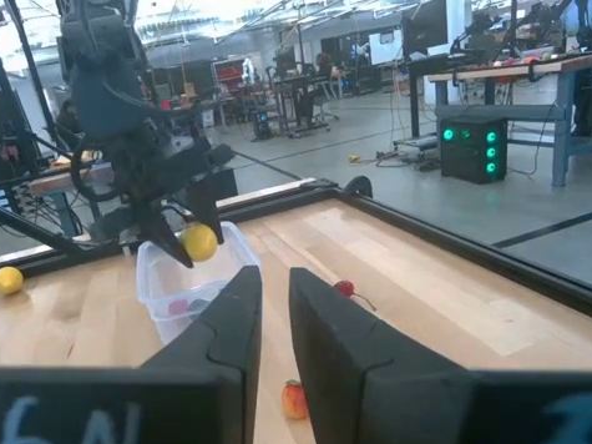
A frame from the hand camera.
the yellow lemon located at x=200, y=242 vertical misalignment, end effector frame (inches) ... down by 5
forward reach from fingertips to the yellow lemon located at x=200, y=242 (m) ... 0.32
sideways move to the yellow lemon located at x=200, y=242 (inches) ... left by 2
